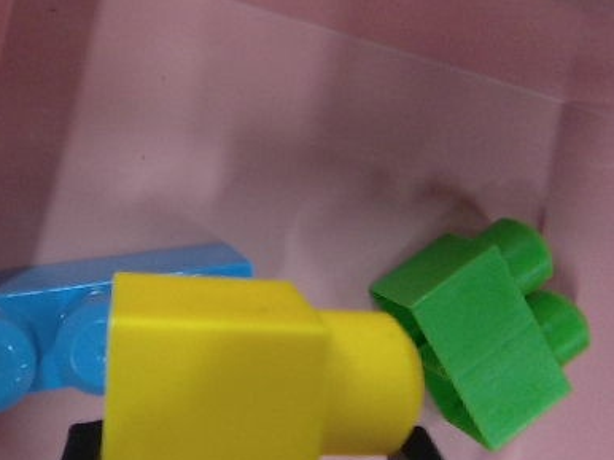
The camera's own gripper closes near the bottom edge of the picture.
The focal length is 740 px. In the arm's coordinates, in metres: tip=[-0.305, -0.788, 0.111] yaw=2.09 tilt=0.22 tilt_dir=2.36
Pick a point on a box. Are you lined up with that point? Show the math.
Box: pixel (186, 35)
Spot straight below the gripper: (257, 455)
Error right in the picture ~ 0.005 m (measured parallel to the ground, though from here the point appears left of the landing spot)
Error up in the picture ~ 0.106 m
Picture right, in the arm's axes = (cos(yaw), sin(yaw)) = (cos(2.09), sin(2.09)) = (-0.496, 0.868)
Picture up, in the arm's axes = (-sin(yaw), cos(yaw)) = (-0.868, -0.496)
Move = error right * picture right + error up * picture up = 0.005 * (-0.496, 0.868) + 0.106 * (-0.868, -0.496) = (-0.094, -0.048) m
New position = tip + move = (-0.305, -0.788) + (-0.094, -0.048) = (-0.399, -0.836) m
Distance to move = sqrt((-0.094)**2 + (-0.048)**2) = 0.106 m
Lined up (within 0.02 m)? 0.106 >= 0.02, so no
